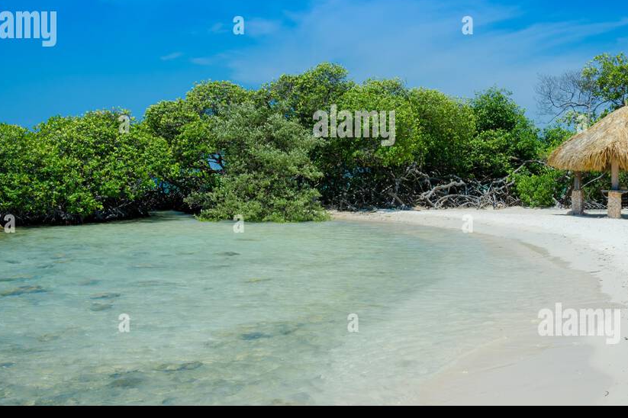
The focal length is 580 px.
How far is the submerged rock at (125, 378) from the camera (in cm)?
505.9
